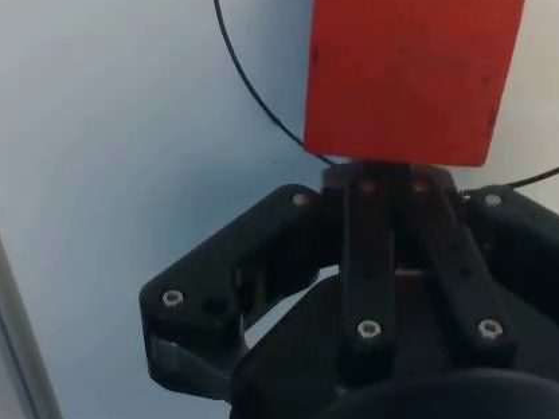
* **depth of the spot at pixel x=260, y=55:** 25.9 cm
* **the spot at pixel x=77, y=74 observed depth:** 27.0 cm
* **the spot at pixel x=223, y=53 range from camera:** 26.0 cm
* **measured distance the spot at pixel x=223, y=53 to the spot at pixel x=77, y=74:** 4.9 cm
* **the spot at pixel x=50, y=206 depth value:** 30.1 cm
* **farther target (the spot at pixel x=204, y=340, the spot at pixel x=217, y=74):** the spot at pixel x=217, y=74
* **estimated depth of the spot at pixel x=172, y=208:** 29.7 cm
